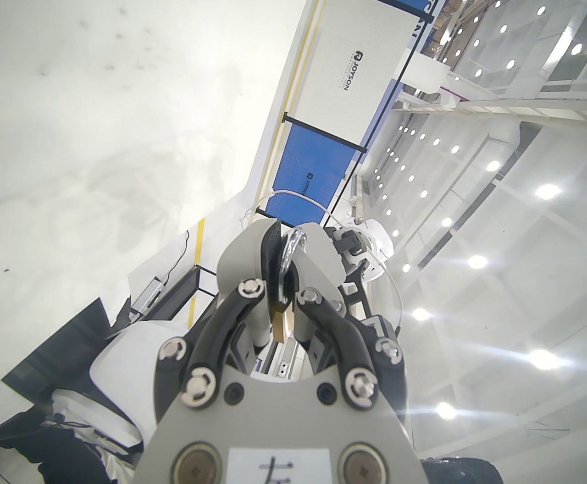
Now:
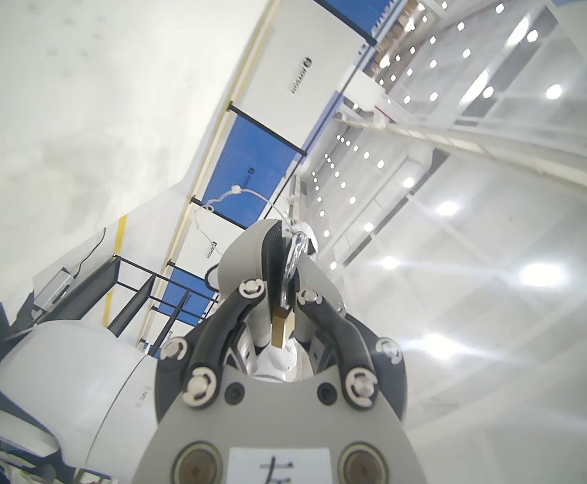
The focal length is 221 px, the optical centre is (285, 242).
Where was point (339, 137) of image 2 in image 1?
[402, 128]
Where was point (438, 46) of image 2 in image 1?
[506, 10]
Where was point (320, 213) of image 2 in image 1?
[386, 212]
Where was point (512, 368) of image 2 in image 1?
out of view
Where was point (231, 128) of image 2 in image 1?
[287, 137]
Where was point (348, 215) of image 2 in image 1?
[421, 211]
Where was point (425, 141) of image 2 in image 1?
[508, 116]
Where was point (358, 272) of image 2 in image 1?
[437, 275]
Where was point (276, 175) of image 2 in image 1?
[335, 177]
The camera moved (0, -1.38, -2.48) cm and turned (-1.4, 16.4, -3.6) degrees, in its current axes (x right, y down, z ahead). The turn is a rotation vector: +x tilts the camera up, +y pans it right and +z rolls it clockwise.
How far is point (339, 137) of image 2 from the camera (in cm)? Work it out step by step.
Same point in image 1: (402, 128)
Lens distortion: small
With the camera's turn undone = (402, 128) rotated by (1.4, -16.4, 3.6) degrees = (337, 138)
Shift in x = 337 - 339 = -2 px, too small to triangulate
Depth ≈ 1122.3 cm
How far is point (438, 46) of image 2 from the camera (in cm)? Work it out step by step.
Same point in image 1: (506, 10)
Lens distortion: too large to triangulate
Depth ≈ 823.0 cm
